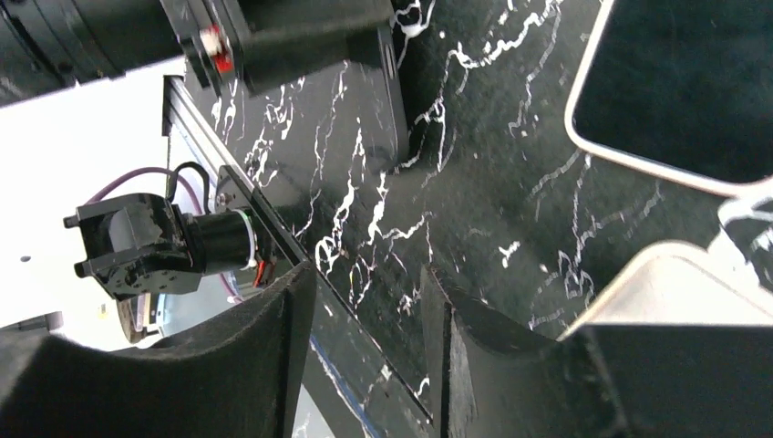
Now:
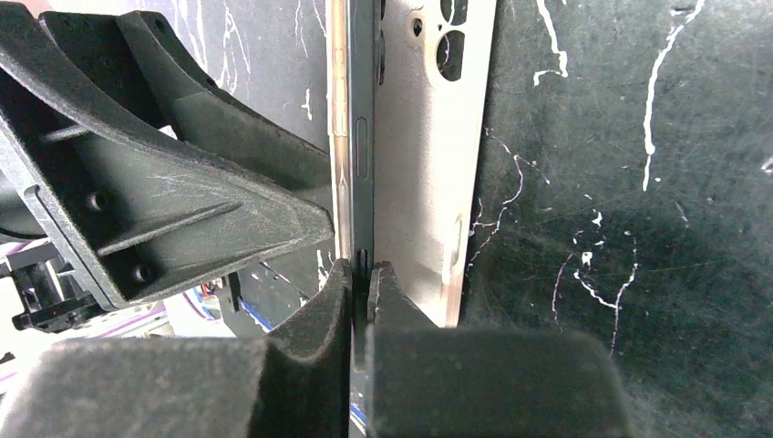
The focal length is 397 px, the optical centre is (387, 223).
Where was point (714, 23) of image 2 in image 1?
out of view
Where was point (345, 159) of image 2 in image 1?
moved
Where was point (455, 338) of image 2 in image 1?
on the gripper
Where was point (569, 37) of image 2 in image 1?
out of view
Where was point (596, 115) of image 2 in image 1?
out of view
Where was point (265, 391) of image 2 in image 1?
on the gripper
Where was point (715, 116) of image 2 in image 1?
out of view
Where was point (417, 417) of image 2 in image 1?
on the gripper
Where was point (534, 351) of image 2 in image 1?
on the gripper
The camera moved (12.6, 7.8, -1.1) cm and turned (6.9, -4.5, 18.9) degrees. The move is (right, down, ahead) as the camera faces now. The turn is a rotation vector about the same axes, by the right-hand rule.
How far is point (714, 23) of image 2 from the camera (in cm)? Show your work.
In image 1: out of view, so can't triangulate
Depth by eye ≈ 8.8 cm
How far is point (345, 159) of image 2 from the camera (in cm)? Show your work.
In image 1: it moved, so can't triangulate
Depth by eye ≈ 12.3 cm
